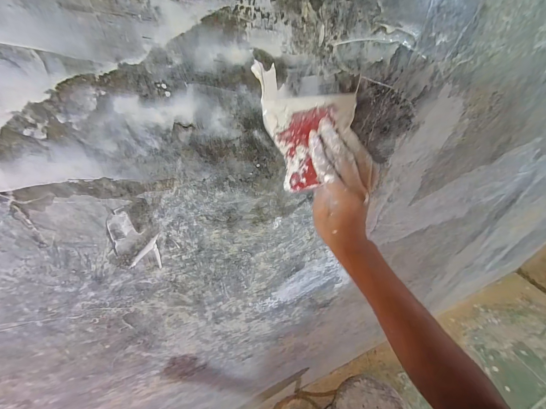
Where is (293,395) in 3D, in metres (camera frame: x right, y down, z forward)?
(0.110, 1.005, 1.310)

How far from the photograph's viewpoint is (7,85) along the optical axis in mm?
179

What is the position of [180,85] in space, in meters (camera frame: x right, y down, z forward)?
(-0.083, -0.107, 0.224)

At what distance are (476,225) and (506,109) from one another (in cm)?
52.1

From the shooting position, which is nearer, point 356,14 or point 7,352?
point 356,14

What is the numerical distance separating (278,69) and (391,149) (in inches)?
9.55

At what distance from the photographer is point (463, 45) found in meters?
0.328

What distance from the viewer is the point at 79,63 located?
188mm

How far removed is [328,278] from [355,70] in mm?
472

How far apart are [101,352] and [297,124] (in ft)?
1.606

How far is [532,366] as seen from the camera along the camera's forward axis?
1.486 m

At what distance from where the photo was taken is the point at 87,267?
1.000ft

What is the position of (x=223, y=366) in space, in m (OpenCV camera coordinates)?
(-0.138, 0.456, 0.700)

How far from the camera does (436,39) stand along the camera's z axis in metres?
0.304

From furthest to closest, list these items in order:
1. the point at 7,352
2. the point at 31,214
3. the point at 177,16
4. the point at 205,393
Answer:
the point at 205,393
the point at 7,352
the point at 31,214
the point at 177,16

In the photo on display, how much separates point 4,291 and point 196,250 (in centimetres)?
21.0

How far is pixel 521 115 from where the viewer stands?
512 millimetres

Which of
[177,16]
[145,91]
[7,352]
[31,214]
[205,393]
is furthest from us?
[205,393]

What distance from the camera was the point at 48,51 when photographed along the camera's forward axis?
6.96 inches

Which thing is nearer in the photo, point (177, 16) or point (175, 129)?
point (177, 16)

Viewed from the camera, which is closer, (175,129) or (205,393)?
(175,129)

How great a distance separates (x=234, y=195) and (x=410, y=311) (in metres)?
0.283

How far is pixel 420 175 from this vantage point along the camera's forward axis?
0.489 m
